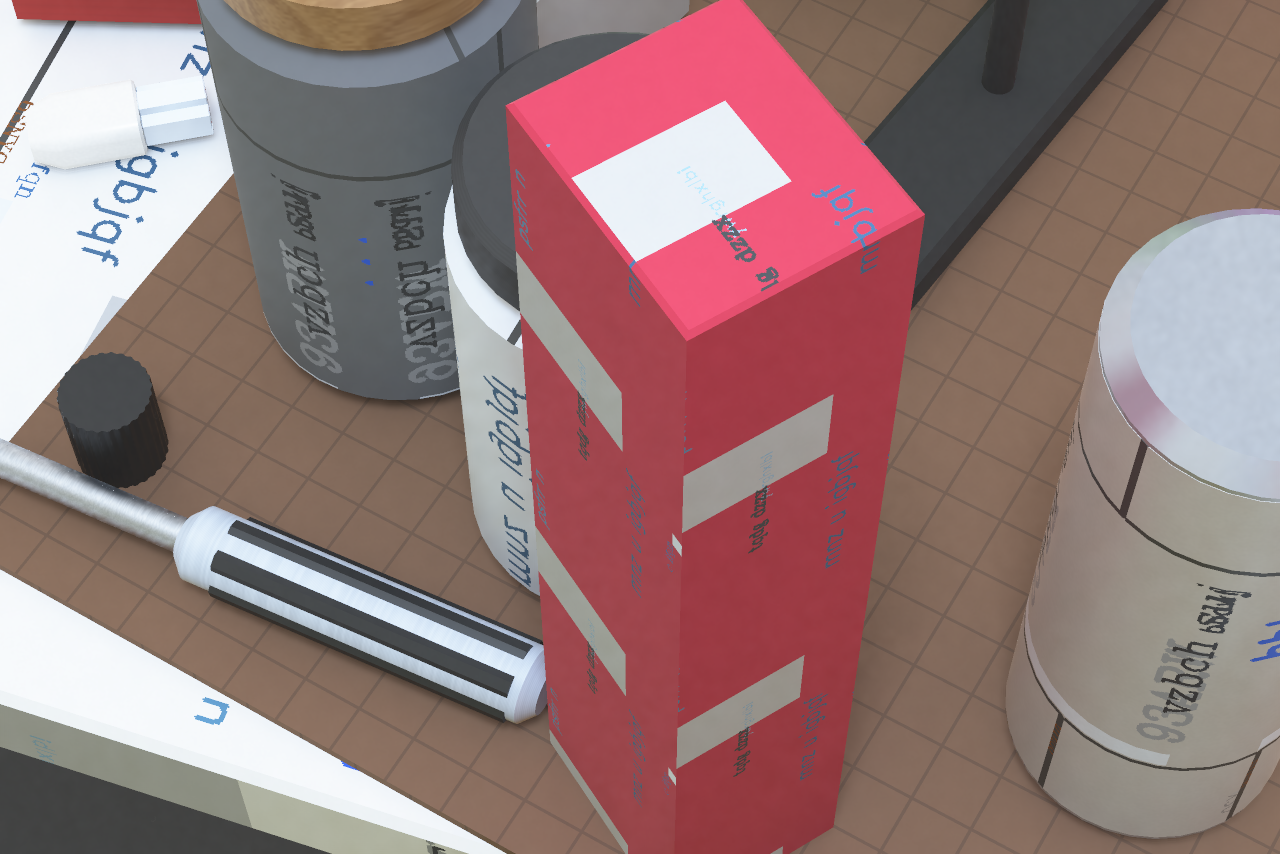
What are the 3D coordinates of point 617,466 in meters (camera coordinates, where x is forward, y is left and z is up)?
(0.384, 0.003, -0.006)

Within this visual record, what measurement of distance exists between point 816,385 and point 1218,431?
0.072m

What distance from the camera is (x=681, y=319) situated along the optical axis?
0.331m

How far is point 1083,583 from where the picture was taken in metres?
0.445

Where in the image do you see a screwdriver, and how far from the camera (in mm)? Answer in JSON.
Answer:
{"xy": [317, 593], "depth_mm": 516}

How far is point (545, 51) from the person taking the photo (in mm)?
460

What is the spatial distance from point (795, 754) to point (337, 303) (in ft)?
0.432

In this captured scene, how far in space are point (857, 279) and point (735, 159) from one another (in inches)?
0.86

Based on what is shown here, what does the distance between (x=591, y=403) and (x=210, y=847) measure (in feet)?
3.266

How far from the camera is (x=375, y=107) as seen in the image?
0.469 meters

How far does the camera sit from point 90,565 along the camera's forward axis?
537 mm

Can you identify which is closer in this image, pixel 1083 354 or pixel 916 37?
pixel 1083 354

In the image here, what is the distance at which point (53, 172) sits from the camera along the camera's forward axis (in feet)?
1.942

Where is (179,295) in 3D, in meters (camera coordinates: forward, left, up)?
(0.571, 0.098, 0.028)

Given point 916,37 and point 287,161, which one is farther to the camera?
point 916,37

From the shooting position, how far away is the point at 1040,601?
47.1 centimetres

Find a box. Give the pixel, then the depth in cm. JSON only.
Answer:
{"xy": [705, 425], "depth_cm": 35.1}

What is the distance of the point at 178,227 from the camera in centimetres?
58.4
